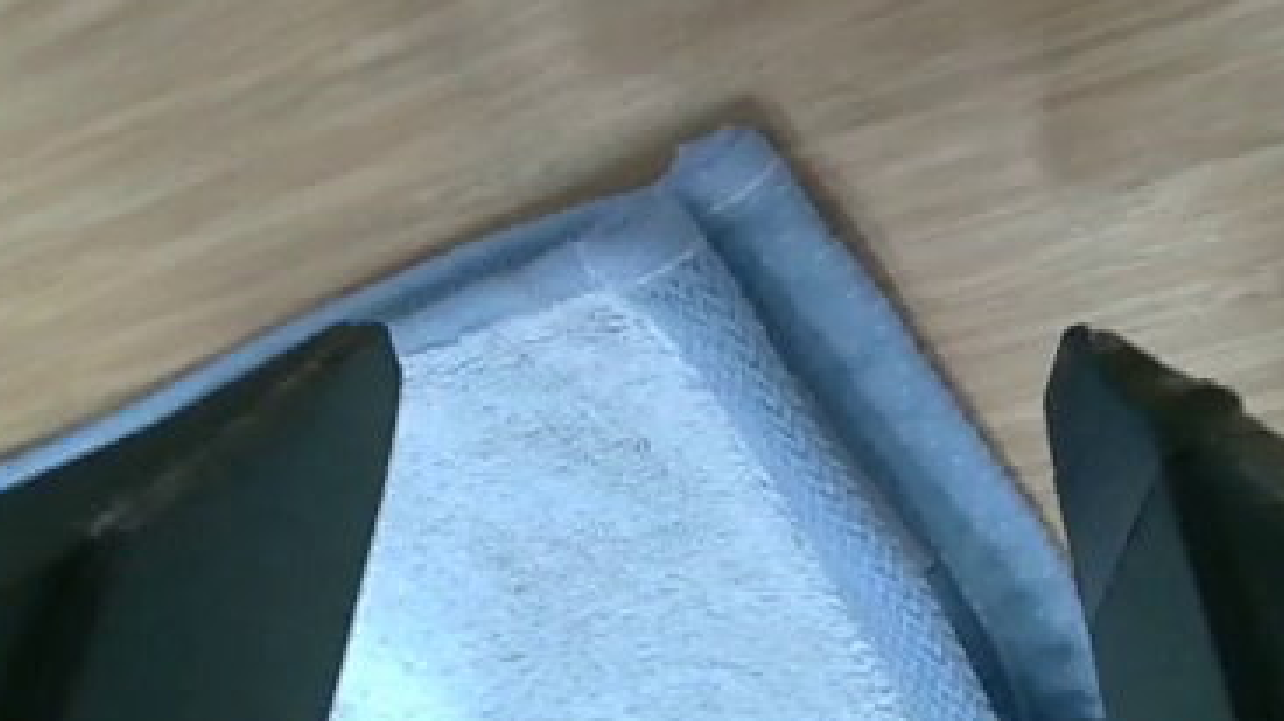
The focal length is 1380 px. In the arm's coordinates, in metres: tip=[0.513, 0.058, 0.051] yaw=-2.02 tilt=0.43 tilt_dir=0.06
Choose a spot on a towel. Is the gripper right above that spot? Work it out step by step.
Towel: pixel (715, 614)
Where the gripper would land: (767, 220)
Error right in the picture ≈ -0.006 m
Error up in the picture ≈ -0.072 m
Picture right, in the arm's axes = (cos(yaw), sin(yaw)) = (cos(-2.02), sin(-2.02)) = (-0.434, -0.901)
Picture up, in the arm's axes = (-sin(yaw), cos(yaw)) = (0.901, -0.434)
Move = error right × picture right + error up × picture up = -0.006 × (-0.434, -0.901) + (-0.072) × (0.901, -0.434) = (-0.062, 0.037) m
Goal = tip + move = (0.513, 0.058) + (-0.062, 0.037) = (0.451, 0.095) m
Distance to move = √((-0.062)² + 0.037²) = 0.072 m
Lined up (within 0.02 m)? 0.072 ≥ 0.02, so no
